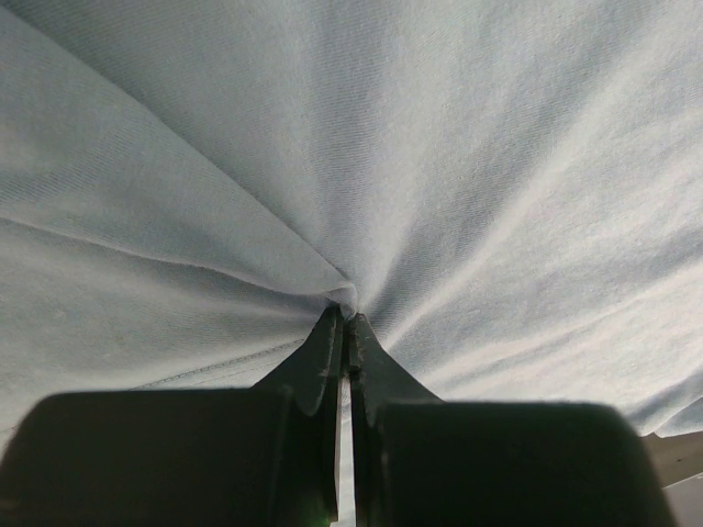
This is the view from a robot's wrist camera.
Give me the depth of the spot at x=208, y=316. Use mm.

Its depth is about 134 mm.

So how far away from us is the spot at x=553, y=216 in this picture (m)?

It's 0.138 m away.

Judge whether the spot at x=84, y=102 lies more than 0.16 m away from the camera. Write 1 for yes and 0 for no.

0

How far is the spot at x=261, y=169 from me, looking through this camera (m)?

Its depth is about 0.109 m.

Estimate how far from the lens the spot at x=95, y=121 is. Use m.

Roughly 0.091 m from the viewpoint.

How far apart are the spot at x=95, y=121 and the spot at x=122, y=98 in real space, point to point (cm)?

~0.8 cm

